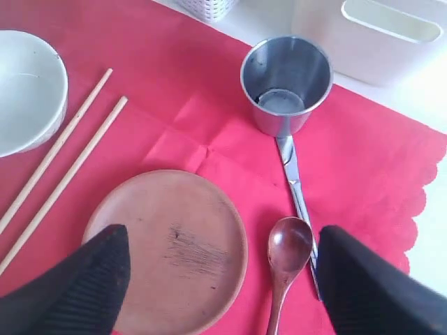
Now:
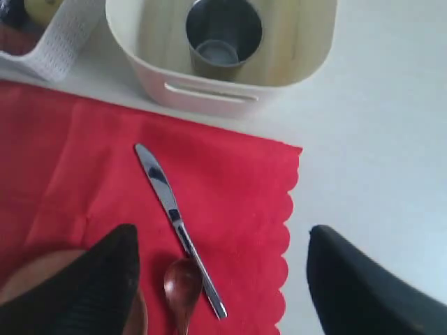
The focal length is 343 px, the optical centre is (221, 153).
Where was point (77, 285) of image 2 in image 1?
on the gripper
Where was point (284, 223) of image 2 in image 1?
[414, 218]
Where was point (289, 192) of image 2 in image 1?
[425, 187]
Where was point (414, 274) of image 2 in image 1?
out of view
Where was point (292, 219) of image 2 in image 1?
[424, 217]
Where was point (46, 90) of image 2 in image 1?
[202, 26]
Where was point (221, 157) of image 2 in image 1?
[356, 128]
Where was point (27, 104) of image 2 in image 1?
[182, 34]
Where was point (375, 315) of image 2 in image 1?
on the gripper
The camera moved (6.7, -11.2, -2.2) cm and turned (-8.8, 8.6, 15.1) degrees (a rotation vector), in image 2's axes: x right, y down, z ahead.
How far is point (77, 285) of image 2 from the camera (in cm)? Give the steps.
In image 1: it moves with the camera, so can't triangulate
Depth by eye ~ 7.8 cm
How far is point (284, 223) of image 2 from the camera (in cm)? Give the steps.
In image 1: (414, 218)
Lens distortion: small
Without the rotation = (414, 218) rotated by (8.8, -8.6, -15.1) degrees = (353, 121)
Disparity in y = 121 - 223 = -102 px
Pixels from centre = 121 - 153 = -32 px
Depth = (focal length * move down - pixels from centre * move ahead) / disparity = (343 * (-11.2) - (-32) * (-2.2)) / (-102) = (-3841.6 - 70.4) / (-102) = -3912 / (-102) = 38.4 cm
